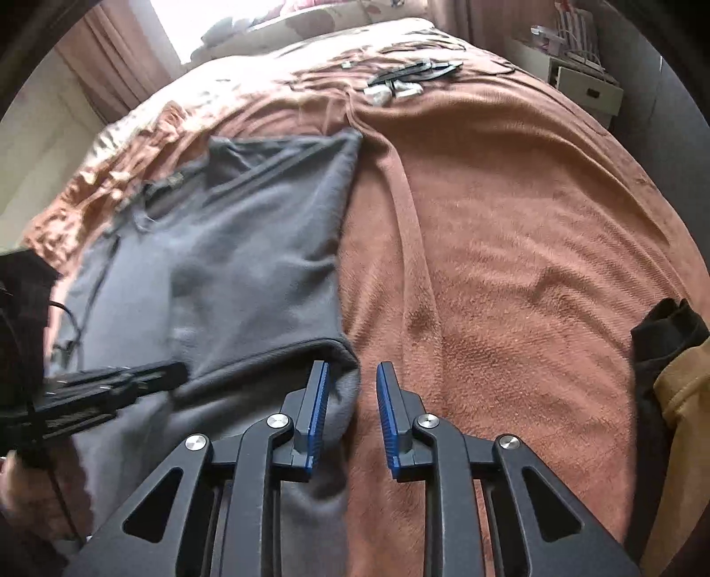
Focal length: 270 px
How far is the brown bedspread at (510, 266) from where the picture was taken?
about 16.2 cm
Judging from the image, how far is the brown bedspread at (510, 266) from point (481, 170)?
about 10.1 cm
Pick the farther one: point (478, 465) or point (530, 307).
point (530, 307)
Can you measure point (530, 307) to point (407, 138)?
about 19.2 cm
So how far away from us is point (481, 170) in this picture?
about 20.8 cm
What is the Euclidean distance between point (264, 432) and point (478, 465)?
about 6.4 cm
